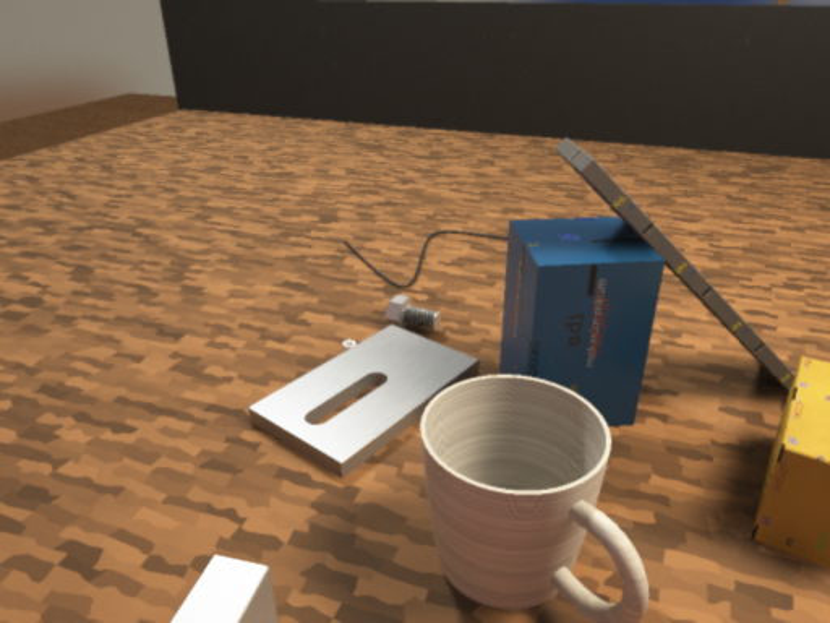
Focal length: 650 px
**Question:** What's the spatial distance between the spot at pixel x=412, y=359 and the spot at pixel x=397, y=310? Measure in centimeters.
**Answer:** 6.5 centimeters

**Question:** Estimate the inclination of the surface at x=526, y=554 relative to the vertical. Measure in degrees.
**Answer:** 6°

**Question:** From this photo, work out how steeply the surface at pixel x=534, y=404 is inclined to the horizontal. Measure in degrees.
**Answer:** 86°

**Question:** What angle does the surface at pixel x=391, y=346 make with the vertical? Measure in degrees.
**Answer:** 90°

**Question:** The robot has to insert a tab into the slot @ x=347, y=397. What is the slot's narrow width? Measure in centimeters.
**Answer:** 1.7 centimeters

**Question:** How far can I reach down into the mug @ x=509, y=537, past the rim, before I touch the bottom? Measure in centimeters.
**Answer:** 7.8 centimeters

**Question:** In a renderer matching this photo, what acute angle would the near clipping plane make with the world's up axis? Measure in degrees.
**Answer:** 28°

